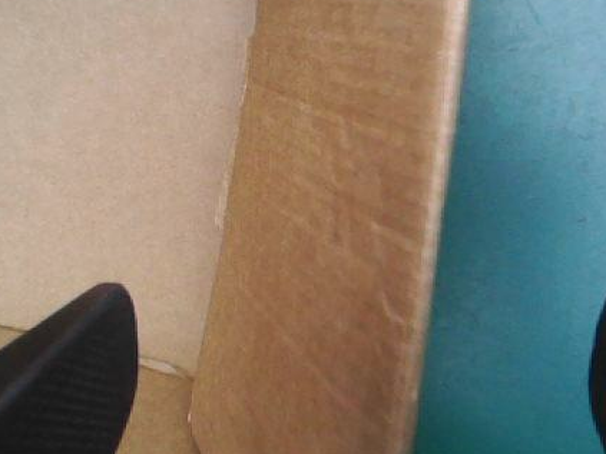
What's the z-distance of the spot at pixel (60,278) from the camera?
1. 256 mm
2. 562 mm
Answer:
1
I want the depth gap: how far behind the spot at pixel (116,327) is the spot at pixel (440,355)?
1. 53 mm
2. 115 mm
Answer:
2
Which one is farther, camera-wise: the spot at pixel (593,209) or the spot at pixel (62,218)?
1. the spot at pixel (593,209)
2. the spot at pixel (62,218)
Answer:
2
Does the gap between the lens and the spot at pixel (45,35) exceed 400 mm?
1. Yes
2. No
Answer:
2
